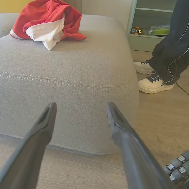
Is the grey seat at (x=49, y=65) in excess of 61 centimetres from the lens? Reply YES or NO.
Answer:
NO
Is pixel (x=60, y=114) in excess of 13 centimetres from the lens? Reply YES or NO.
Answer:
YES
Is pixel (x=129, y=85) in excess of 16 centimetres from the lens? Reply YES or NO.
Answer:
YES
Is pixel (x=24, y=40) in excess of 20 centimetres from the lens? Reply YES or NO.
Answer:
YES
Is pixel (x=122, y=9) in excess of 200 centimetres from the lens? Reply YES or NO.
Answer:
NO
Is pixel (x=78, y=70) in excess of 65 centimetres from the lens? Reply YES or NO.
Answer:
NO
